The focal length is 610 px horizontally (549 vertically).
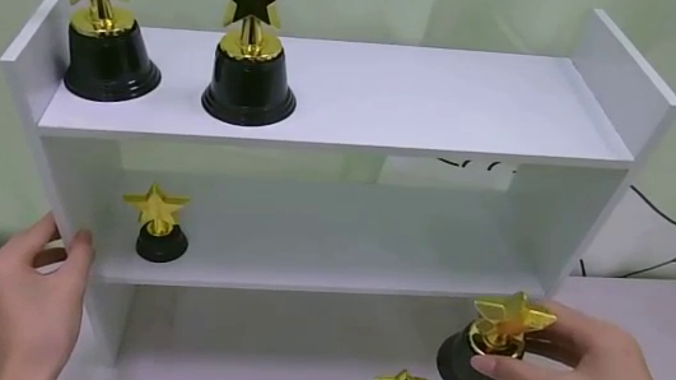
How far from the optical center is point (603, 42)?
0.48 m

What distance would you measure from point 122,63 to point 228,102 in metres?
0.08

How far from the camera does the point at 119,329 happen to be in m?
0.66

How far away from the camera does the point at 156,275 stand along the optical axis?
1.732 feet

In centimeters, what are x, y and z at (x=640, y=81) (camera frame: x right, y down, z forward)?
(20.6, -8.2, 42.5)

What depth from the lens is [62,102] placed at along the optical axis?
40.6 centimetres

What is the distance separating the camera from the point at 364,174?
664 millimetres

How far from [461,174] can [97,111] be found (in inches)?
15.51

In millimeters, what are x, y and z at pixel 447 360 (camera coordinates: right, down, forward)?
(84, 144, 463)

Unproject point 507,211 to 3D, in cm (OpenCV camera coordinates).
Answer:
(16.7, 2.3, 60.9)

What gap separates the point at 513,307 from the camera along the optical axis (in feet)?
1.30

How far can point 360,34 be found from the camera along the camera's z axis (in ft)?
1.73

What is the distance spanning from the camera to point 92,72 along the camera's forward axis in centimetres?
41.7

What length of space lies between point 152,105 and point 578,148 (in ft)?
0.97

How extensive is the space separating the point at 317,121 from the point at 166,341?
37.5 cm

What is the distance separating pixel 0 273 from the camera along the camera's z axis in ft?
1.34
